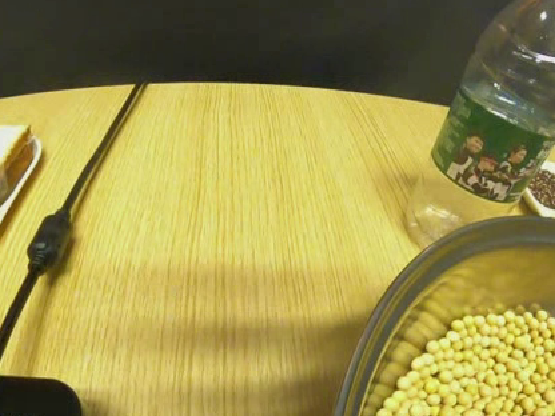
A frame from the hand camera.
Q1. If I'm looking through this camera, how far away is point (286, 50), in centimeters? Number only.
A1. 38

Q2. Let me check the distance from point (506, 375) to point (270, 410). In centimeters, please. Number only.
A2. 11

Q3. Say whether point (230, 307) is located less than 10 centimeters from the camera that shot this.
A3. no

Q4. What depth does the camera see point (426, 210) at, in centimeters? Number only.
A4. 22

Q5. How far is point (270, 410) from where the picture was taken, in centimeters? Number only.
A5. 14

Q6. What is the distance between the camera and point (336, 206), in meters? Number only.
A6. 0.25

